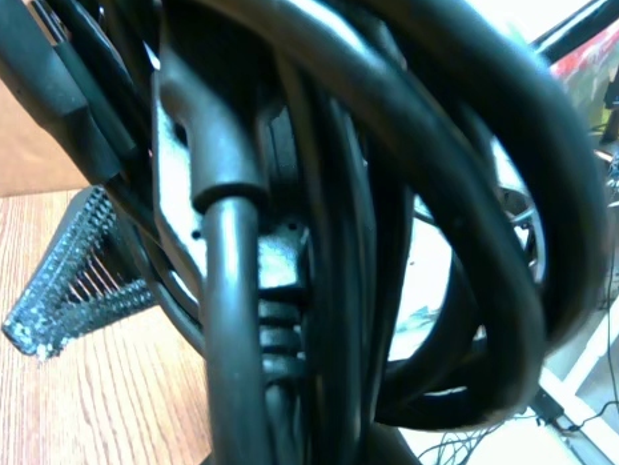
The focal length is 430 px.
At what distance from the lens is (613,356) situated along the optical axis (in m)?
1.678

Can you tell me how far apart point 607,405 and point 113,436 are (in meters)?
1.686

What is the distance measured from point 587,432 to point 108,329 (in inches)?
60.32

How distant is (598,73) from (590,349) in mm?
881

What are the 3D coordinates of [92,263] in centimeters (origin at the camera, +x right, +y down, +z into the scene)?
(-9.4, 1.3, 19.0)

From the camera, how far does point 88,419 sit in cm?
44.4

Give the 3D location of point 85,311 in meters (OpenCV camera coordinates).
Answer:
(-0.093, 0.033, 0.182)

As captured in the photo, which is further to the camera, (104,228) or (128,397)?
(128,397)

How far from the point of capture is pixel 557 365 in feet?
5.419

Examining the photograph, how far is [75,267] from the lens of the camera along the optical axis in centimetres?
18.4

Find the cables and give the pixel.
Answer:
[336,229]

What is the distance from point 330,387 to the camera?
0.245 feet

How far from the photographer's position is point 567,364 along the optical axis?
64.61 inches

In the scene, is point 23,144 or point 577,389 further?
point 577,389

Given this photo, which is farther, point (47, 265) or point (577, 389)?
point (577, 389)

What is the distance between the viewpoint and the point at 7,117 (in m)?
0.682

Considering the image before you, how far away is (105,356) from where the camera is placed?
1.663 feet

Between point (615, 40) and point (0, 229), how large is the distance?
1.577 metres
